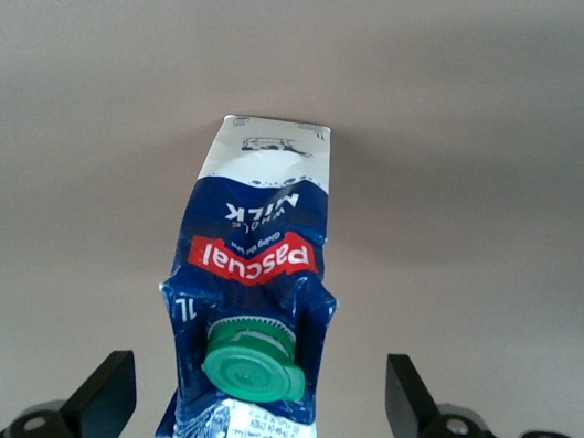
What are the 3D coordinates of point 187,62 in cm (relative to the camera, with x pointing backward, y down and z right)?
(-28.2, -10.5, -7.0)

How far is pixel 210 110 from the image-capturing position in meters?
0.298

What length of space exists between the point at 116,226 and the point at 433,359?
1.016ft

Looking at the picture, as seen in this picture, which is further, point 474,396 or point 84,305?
point 474,396

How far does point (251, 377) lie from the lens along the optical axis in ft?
0.471

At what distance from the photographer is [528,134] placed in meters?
0.293

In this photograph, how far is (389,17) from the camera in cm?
26.2

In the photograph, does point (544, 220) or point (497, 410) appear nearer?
point (544, 220)

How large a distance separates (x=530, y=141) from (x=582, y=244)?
104 millimetres

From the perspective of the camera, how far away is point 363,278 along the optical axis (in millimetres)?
363

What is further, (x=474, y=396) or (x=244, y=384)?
(x=474, y=396)

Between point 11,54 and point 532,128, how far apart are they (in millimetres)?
361

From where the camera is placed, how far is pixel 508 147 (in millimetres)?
299

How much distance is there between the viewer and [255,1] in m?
0.262

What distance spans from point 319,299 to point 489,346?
31.5 centimetres

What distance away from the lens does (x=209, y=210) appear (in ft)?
0.609

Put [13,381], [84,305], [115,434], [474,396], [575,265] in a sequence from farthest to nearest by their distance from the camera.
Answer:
[13,381] → [474,396] → [84,305] → [575,265] → [115,434]

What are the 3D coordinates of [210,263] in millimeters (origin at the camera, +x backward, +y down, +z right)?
(-155, 16, -30)

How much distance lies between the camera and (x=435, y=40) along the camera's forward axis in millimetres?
267

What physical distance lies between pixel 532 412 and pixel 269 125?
397 mm

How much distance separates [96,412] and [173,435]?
4.3 cm

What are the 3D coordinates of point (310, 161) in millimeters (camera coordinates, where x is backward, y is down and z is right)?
(-223, -30, 10)

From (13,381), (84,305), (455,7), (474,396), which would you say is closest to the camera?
(455,7)
